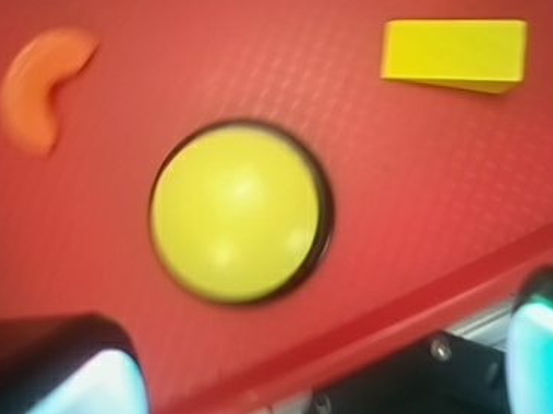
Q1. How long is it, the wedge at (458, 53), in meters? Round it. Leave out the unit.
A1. 0.07

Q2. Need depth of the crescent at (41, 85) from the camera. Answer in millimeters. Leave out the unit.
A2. 242

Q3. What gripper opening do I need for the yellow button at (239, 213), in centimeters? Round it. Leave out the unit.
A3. 8

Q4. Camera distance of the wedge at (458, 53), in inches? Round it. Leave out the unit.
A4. 9

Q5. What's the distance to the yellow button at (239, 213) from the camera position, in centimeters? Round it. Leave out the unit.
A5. 21

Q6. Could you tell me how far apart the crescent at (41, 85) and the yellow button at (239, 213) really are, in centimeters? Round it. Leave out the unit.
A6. 13

